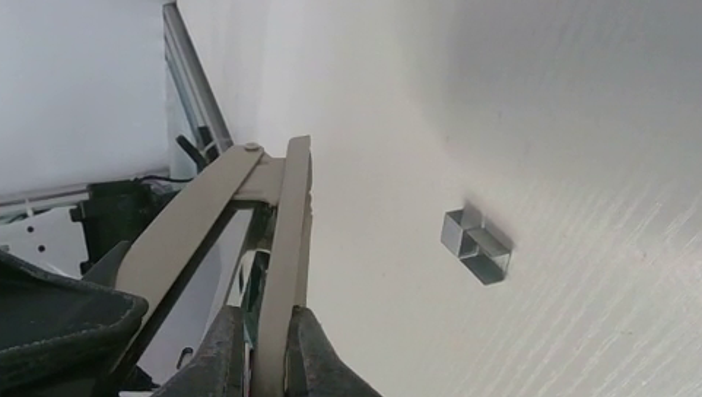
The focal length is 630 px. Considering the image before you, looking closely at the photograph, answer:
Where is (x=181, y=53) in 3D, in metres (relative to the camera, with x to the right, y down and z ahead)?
(-0.193, -0.164, 0.704)

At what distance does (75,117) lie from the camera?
2.665 feet

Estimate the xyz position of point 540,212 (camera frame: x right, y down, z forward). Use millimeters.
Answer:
(58, 5, 204)

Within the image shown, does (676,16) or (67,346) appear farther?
(676,16)

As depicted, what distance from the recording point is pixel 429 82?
25.2 cm

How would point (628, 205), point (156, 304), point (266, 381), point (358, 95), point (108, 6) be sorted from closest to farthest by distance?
point (266, 381)
point (156, 304)
point (628, 205)
point (358, 95)
point (108, 6)

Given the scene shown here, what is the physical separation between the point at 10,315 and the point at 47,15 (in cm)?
68.6

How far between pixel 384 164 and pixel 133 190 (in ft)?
1.10

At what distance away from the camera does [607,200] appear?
0.18m

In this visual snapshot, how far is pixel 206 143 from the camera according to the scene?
0.63m

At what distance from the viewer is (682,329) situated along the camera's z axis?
163mm

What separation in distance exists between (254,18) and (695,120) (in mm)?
344

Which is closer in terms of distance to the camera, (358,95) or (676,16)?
(676,16)

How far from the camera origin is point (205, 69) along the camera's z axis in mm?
620

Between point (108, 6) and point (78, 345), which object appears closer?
point (78, 345)

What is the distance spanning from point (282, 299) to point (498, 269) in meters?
0.11

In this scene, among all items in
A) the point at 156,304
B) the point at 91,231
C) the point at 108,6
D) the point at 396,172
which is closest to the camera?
the point at 156,304

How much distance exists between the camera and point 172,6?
2.457ft

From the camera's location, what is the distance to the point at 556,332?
0.20 meters

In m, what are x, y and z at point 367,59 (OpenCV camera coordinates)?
(0.006, -0.064, 0.297)

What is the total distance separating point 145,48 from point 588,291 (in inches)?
28.27

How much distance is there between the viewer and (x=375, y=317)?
0.33 meters

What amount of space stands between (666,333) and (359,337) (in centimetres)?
20.9
